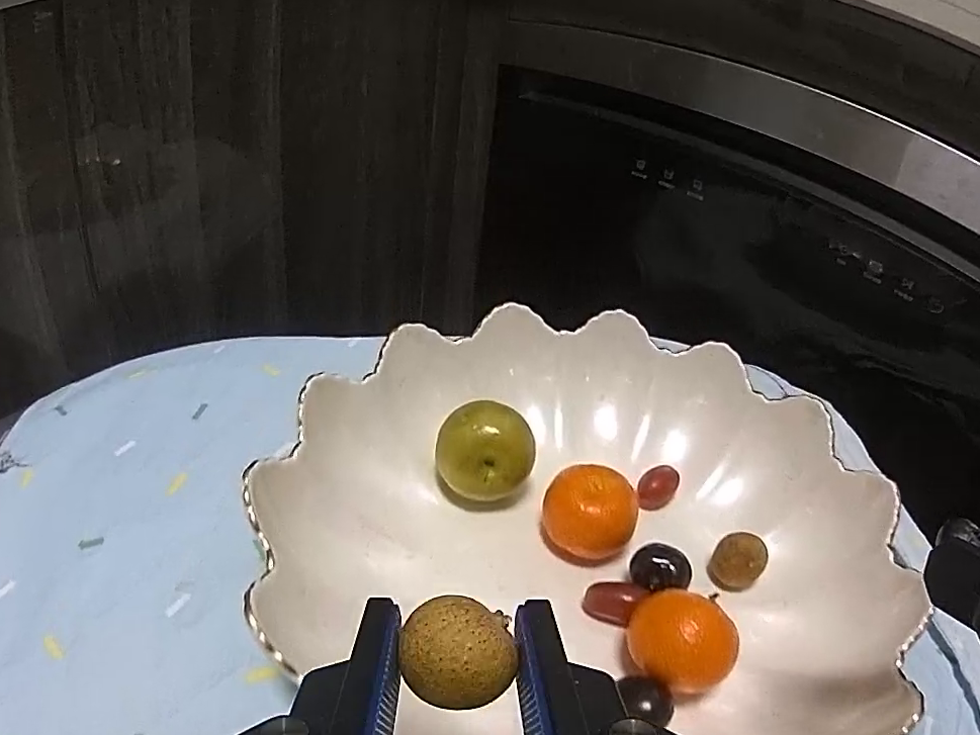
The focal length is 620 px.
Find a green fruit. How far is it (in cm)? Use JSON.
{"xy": [483, 445], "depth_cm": 28.7}
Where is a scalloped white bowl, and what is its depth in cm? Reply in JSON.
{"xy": [354, 519], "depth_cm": 27.6}
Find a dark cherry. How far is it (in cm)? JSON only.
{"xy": [657, 564], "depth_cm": 25.9}
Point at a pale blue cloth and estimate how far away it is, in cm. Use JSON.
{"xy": [107, 559], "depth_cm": 26.8}
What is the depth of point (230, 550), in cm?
28.2
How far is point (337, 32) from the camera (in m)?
0.433
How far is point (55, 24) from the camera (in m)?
0.273
